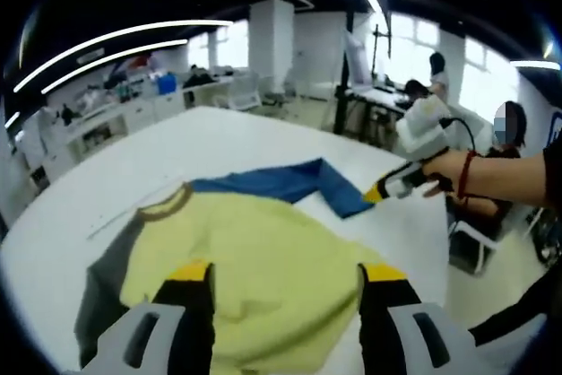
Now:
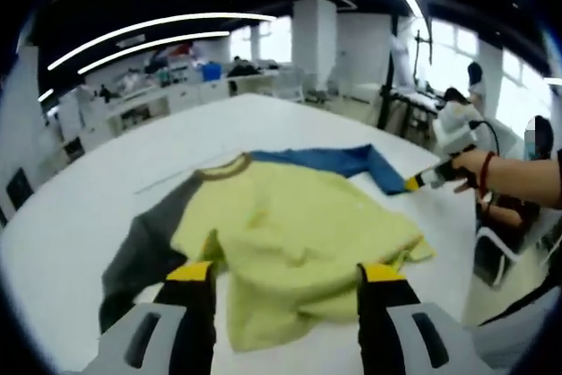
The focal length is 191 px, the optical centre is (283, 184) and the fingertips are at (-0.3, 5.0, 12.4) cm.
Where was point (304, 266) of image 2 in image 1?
[244, 322]
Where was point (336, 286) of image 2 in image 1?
[285, 338]
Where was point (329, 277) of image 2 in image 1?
[276, 328]
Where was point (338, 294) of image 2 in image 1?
[286, 348]
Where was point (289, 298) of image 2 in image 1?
[232, 357]
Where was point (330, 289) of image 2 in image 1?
[278, 342]
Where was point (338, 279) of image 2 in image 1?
[286, 330]
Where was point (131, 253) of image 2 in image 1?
[91, 307]
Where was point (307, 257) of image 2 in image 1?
[248, 311]
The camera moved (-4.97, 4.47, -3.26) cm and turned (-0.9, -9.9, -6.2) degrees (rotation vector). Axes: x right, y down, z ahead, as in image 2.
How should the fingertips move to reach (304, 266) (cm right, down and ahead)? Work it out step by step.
In image 1: (244, 322)
Lens distortion: too large to triangulate
Estimated depth ≈ 19.4 cm
Right of the camera ≈ 2.2 cm
Down from the camera ≈ 9.0 cm
From the fingertips = (right, down, depth) − fingertips = (2.2, 9.0, 19.4) − (-0.3, 5.0, 12.4) = (2.5, 4.0, 7.0) cm
Between the fingers? no
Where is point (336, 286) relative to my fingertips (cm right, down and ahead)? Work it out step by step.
In image 1: (285, 338)
Lens distortion: too large to triangulate
Estimated depth ≈ 17.3 cm
Right of the camera ≈ 5.5 cm
Down from the camera ≈ 10.6 cm
From the fingertips = (right, down, depth) − fingertips = (5.5, 10.6, 17.3) − (-0.3, 5.0, 12.4) = (5.8, 5.6, 4.9) cm
Between the fingers? no
